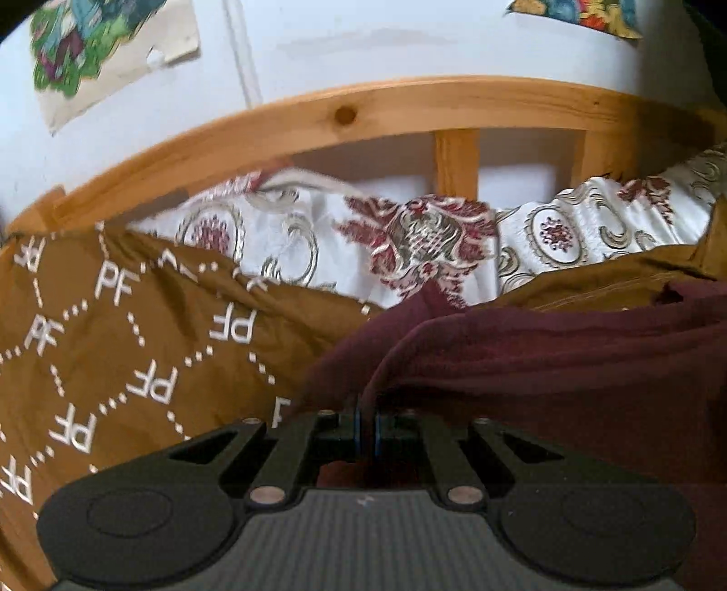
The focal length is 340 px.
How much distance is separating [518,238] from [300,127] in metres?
0.232

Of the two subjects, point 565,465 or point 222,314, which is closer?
point 565,465

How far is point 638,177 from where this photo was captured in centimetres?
31.4

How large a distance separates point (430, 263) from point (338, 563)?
10.89 inches

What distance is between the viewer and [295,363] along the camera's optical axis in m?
0.210

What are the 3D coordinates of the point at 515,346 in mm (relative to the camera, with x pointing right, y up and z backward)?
(77, -16, -164)

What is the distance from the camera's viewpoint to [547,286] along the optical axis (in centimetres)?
22.1

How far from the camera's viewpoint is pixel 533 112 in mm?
271

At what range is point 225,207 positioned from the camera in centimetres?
27.1

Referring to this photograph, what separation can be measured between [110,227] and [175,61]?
0.742 ft

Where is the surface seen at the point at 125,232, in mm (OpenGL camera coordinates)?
(-183, 63, -200)

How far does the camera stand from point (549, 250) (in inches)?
10.99

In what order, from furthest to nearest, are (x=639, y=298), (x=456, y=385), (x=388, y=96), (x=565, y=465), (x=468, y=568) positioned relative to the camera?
(x=388, y=96) → (x=639, y=298) → (x=456, y=385) → (x=565, y=465) → (x=468, y=568)

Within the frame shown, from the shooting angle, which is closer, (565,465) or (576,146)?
(565,465)

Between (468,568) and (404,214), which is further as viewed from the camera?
(404,214)

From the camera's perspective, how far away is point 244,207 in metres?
0.275

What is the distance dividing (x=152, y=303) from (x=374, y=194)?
251 millimetres

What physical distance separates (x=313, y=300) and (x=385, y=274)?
0.336 feet

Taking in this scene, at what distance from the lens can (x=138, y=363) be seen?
18.3cm

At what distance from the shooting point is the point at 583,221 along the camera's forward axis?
0.286 metres

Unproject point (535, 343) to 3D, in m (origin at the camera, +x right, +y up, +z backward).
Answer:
(0.090, -0.014, -0.165)

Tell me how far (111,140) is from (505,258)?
484mm

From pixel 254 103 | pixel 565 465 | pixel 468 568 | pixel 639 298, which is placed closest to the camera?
pixel 468 568
